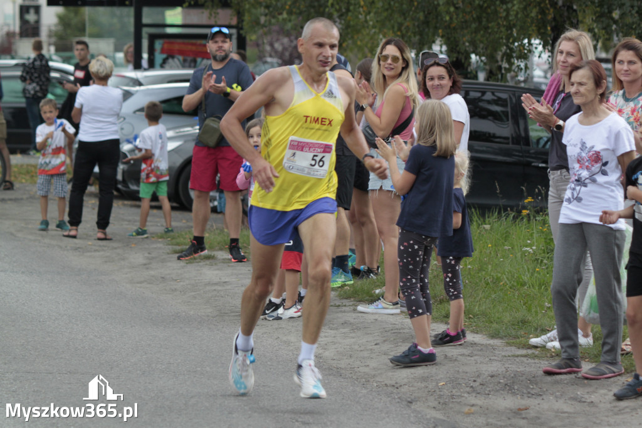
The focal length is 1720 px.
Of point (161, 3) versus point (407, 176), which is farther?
point (161, 3)

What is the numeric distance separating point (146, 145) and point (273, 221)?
40.7 feet

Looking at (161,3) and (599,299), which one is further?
(161,3)

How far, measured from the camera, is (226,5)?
35656 millimetres

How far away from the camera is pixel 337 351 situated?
39.7 feet

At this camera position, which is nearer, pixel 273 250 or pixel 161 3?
pixel 273 250

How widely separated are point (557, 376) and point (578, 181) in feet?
3.93

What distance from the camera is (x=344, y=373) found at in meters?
11.1

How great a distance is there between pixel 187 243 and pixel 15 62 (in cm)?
1961

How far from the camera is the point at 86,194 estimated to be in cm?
2981

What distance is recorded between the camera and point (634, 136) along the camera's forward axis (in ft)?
35.0

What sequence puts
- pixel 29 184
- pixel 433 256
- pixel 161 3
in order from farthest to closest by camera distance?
pixel 161 3, pixel 29 184, pixel 433 256

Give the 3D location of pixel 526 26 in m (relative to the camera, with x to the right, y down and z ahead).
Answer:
(2.82, -2.57, 23.66)

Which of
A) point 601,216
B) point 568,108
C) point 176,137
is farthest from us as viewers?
point 176,137

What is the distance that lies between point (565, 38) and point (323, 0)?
17335mm

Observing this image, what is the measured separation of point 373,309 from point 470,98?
6297 millimetres

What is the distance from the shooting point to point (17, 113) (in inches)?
1516

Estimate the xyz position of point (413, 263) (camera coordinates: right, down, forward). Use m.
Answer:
(0.60, 0.33, 11.26)

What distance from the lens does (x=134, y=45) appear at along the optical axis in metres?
38.2

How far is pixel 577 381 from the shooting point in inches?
407

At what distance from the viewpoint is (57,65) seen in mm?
40031

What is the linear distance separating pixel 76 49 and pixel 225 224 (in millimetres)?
8797

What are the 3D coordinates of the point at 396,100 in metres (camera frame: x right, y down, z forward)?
(0.60, -0.91, 13.77)
